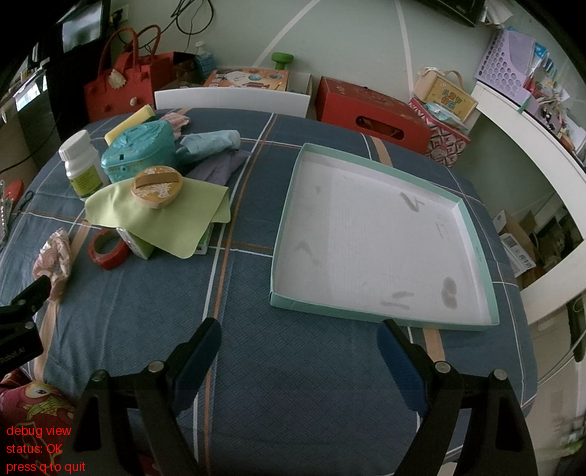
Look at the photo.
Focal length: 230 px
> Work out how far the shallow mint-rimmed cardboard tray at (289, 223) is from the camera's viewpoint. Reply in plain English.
It's roughly 0.248 metres from the lens.
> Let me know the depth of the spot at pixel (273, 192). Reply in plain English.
Roughly 0.272 metres.
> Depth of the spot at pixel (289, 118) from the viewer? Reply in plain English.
Its depth is about 0.410 metres.
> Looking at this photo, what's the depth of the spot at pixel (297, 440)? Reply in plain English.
Roughly 0.137 metres.
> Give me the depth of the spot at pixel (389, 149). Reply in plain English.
It's about 0.416 metres away.
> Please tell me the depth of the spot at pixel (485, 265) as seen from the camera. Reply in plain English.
Somewhere near 0.243 metres.
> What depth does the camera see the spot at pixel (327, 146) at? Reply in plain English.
It's about 0.362 metres away.
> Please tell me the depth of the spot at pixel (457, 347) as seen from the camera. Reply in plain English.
I'd estimate 0.201 metres.
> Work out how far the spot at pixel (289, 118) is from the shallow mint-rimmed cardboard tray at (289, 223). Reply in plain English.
~0.306 metres
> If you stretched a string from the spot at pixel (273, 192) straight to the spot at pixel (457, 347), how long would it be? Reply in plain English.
~0.297 metres
